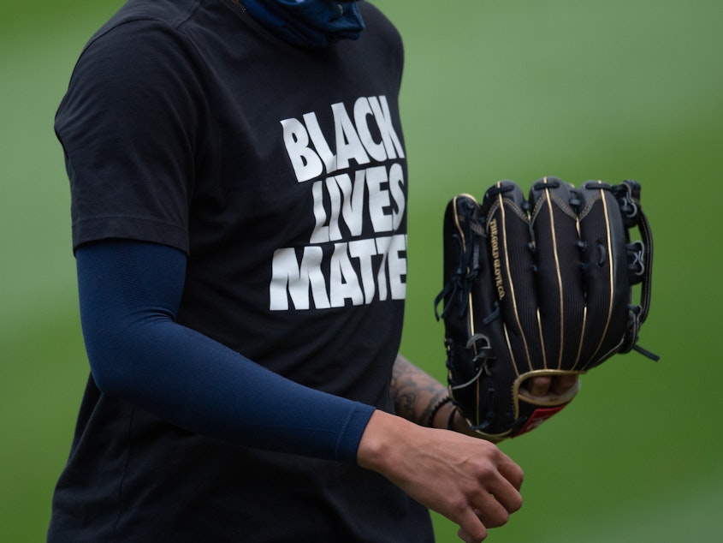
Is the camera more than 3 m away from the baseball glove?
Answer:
no
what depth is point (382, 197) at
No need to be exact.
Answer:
1.6 m
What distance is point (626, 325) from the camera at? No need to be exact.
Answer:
1.6 m
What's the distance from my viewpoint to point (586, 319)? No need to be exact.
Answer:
1.6 m
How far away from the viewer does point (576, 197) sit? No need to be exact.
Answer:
1.7 m
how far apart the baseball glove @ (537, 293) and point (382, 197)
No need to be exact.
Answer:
0.2 m
